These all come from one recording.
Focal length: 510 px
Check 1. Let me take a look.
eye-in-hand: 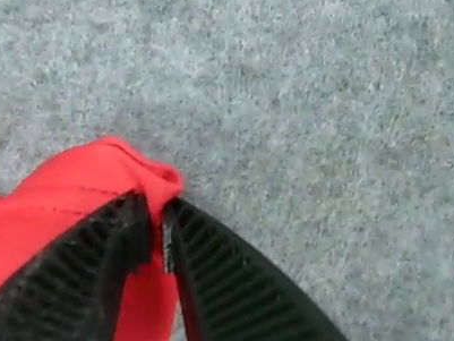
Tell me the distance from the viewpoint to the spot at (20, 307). 91 millimetres
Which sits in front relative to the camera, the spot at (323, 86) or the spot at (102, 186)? the spot at (102, 186)
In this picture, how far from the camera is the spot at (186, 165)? 157 millimetres
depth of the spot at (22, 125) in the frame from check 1 148 millimetres
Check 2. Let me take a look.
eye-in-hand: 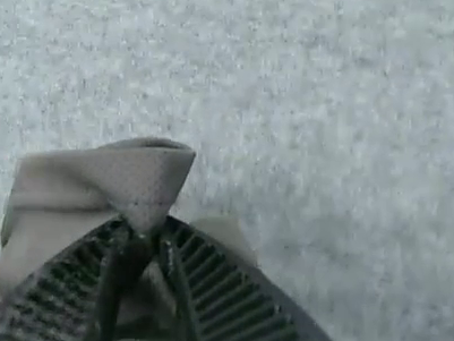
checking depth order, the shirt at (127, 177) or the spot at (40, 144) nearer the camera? the shirt at (127, 177)
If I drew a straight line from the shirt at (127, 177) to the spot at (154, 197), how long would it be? 9 millimetres
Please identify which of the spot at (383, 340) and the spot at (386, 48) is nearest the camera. the spot at (383, 340)
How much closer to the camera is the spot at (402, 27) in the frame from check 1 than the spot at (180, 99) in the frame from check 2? 130 millimetres
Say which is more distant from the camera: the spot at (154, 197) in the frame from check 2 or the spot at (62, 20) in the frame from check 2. the spot at (62, 20) in the frame from check 2
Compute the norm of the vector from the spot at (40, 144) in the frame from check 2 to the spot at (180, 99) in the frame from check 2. 84 millimetres
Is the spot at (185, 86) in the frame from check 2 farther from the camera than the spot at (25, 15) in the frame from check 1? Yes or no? yes
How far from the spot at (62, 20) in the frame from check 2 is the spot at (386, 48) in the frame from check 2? 205 millimetres
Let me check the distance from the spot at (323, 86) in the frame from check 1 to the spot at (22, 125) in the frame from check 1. 93 millimetres
